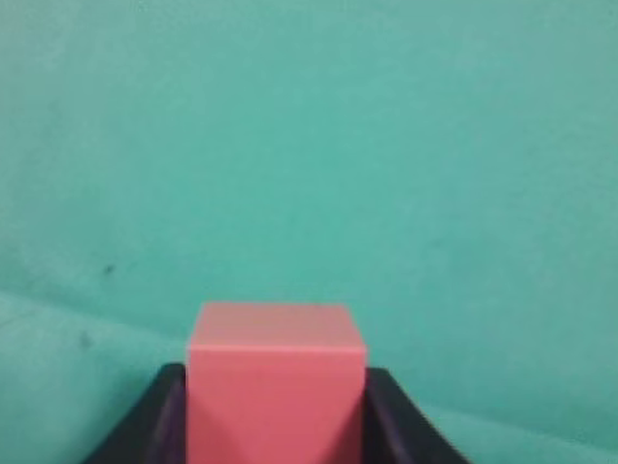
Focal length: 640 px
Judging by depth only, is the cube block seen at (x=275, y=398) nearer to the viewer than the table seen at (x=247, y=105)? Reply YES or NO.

YES.

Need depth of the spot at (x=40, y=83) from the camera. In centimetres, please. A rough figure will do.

20cm.

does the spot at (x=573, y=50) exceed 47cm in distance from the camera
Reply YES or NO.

NO.

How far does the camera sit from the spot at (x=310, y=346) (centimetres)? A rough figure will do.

10cm.

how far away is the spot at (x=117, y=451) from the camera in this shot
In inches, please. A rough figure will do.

3in.

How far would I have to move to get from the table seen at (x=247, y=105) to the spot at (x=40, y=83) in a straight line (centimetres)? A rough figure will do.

7cm.

